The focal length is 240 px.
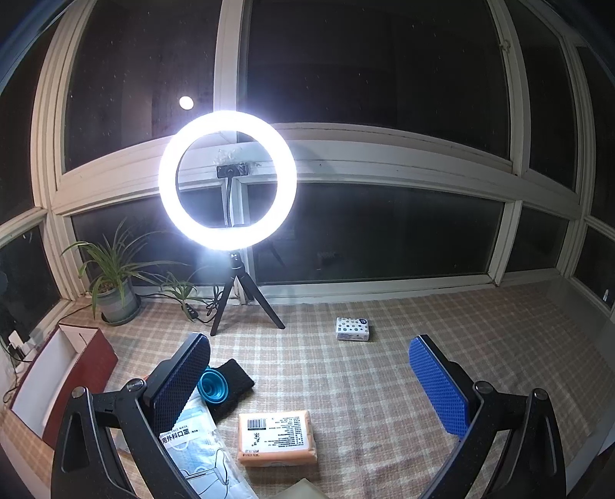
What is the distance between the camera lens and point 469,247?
26.43 inches

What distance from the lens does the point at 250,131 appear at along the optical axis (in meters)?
0.328

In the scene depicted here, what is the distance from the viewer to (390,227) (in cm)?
62.2

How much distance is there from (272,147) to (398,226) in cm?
42.1

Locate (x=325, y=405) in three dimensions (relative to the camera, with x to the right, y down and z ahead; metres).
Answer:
(0.029, 0.243, 0.363)

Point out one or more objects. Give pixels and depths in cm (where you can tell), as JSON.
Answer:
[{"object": "orange tissue pack", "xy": [277, 438], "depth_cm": 26.7}, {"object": "small dotted tissue pack", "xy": [353, 328], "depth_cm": 50.7}, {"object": "lit ring light", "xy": [228, 180]}]

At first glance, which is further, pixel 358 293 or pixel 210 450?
pixel 358 293

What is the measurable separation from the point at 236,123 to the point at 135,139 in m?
0.361

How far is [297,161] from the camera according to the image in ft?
1.551

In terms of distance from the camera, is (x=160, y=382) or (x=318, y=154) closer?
(x=160, y=382)

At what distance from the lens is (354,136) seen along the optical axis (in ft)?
1.604

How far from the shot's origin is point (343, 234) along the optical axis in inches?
24.53

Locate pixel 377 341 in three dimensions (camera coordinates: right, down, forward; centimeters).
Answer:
(15.5, 16.9, 50.6)

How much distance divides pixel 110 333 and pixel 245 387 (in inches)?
17.78

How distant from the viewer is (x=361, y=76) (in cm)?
42.6

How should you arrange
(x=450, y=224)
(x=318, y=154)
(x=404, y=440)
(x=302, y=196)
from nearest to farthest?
(x=404, y=440) → (x=318, y=154) → (x=302, y=196) → (x=450, y=224)

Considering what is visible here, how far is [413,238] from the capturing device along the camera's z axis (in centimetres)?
64.1

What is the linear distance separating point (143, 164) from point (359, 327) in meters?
0.647
